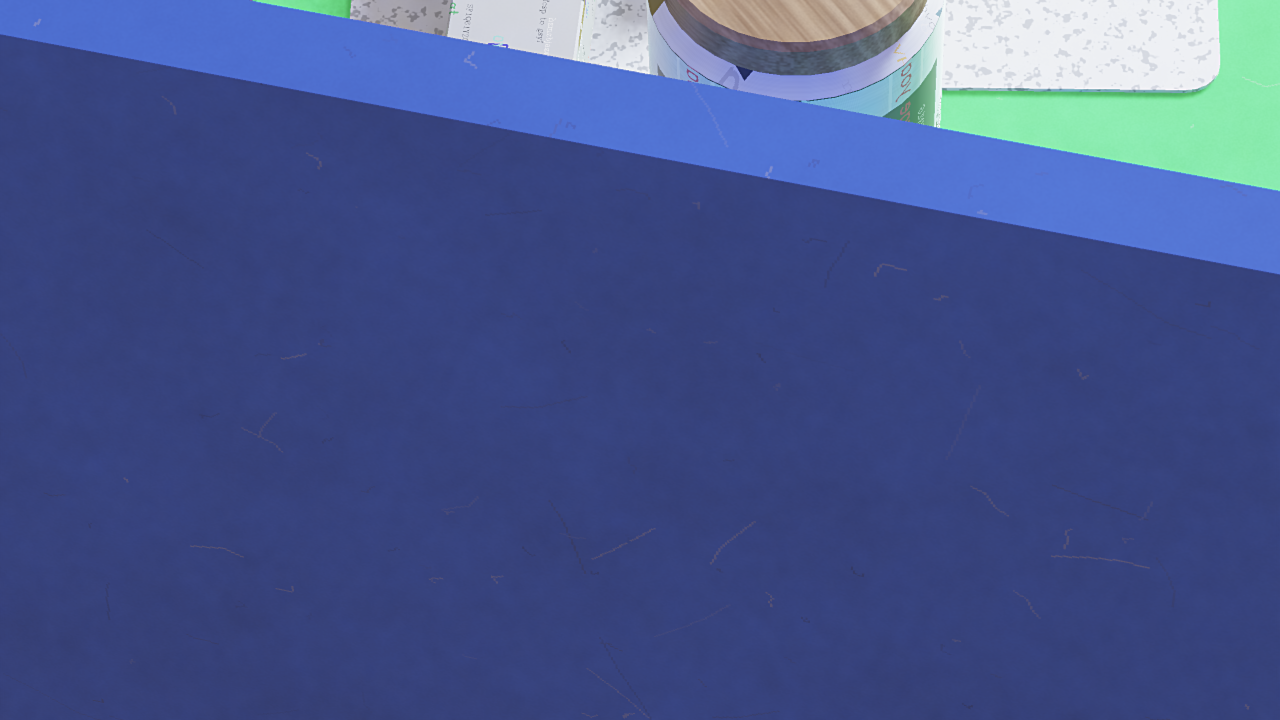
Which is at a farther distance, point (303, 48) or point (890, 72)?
point (890, 72)

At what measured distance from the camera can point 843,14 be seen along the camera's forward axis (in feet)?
4.397

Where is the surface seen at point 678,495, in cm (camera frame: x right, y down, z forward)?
(0.9, 3.0, 105.3)

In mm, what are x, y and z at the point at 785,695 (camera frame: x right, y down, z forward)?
(34, 79, 1115)

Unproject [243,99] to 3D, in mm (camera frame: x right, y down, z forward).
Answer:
(-81, -53, 968)

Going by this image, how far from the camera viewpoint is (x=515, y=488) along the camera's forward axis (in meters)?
1.068

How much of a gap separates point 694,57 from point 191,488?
0.302 m

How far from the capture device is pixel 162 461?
1097 mm

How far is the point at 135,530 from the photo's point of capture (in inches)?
44.39

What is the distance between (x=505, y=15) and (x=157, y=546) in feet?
1.276

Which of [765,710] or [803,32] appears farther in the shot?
[803,32]

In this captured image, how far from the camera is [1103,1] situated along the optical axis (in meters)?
1.523

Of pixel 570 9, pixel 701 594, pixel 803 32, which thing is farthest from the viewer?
pixel 570 9

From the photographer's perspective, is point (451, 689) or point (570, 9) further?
point (570, 9)

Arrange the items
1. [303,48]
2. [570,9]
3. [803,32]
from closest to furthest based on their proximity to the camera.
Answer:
[303,48], [803,32], [570,9]

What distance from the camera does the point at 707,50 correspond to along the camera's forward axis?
135.1cm

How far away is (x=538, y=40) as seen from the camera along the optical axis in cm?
147.6

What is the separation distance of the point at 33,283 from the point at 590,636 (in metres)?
0.162

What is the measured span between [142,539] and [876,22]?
31.2 cm

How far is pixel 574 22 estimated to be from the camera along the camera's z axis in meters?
1.479

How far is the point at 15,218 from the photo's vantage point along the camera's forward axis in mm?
1027

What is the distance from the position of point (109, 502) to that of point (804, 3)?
0.313 meters

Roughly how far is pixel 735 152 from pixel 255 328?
0.466 feet
